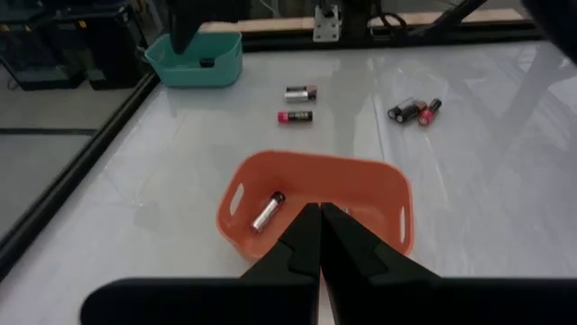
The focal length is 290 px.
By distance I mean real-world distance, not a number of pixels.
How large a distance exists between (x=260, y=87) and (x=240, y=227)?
0.932 feet

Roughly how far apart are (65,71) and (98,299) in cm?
285.0

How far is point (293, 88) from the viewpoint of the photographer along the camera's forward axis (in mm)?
449

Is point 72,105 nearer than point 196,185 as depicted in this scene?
No

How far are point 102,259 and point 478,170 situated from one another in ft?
1.331

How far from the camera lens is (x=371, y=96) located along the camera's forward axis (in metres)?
0.440

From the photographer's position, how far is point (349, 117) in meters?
0.409

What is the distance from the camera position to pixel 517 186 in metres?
0.304

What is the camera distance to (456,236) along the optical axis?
270mm

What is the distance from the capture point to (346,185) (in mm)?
286

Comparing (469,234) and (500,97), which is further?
(500,97)

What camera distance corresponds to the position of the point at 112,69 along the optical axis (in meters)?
2.112

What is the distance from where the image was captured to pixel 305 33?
599 mm

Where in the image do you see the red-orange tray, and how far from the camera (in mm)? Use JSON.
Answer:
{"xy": [379, 184], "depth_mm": 270}

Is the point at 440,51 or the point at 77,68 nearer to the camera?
the point at 440,51

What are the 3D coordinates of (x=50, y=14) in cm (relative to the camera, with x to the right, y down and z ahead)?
(-167.8, -105.2, 202.5)

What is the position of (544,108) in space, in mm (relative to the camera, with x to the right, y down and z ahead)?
(341, -76, 389)

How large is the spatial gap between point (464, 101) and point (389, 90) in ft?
0.343
